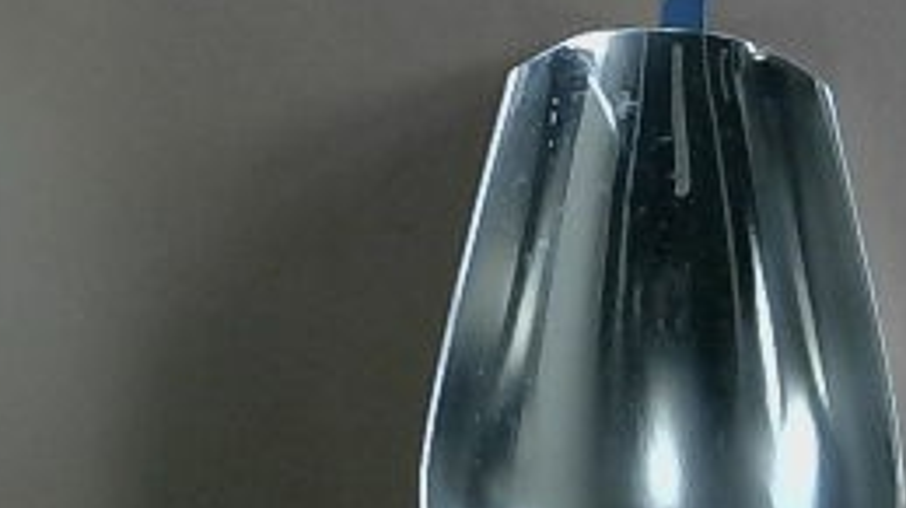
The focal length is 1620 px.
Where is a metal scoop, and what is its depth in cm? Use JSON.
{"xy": [662, 436], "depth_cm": 34.2}
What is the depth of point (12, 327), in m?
0.392
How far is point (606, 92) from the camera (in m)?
0.359
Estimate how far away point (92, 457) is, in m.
0.388
